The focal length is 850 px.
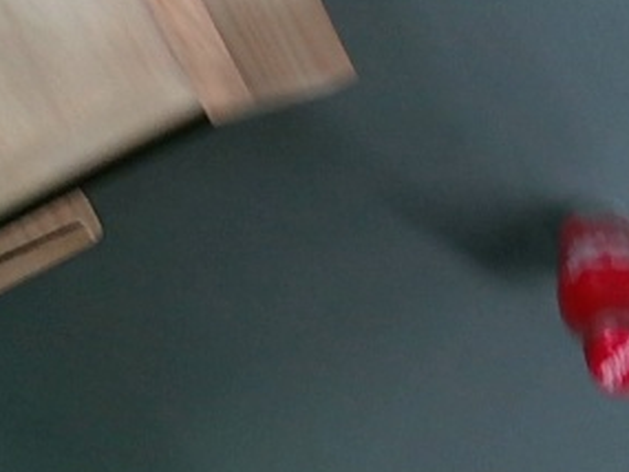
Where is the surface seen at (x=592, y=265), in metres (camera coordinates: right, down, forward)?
(0.143, 0.015, 0.426)

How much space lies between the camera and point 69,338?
25.96 inches

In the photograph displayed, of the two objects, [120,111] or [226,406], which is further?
[226,406]

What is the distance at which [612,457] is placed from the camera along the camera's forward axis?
572 millimetres

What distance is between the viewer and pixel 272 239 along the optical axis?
593mm

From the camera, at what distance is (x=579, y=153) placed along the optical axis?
52.1 cm

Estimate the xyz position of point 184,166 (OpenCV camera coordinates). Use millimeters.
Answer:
(-88, -48, 595)

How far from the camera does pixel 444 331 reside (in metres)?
0.58

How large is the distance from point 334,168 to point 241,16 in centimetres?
29.5

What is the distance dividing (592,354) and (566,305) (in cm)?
5.8

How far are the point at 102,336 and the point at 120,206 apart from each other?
0.10m

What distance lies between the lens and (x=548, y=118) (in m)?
0.52

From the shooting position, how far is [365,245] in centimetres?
57.6

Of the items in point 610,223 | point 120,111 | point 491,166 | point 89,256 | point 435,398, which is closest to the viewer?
point 120,111

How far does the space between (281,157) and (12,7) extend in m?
0.24

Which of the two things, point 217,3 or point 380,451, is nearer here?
point 217,3

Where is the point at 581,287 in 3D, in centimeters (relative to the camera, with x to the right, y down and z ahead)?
(13.4, 2.6, 41.5)

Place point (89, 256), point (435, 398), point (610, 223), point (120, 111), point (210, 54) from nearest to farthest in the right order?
point (210, 54)
point (120, 111)
point (610, 223)
point (435, 398)
point (89, 256)

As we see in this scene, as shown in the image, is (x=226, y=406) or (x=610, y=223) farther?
(x=226, y=406)

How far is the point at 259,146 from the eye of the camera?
22.70 inches

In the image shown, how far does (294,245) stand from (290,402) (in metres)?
0.12

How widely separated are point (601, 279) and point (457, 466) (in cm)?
24.5

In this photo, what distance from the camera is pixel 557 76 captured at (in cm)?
51.1
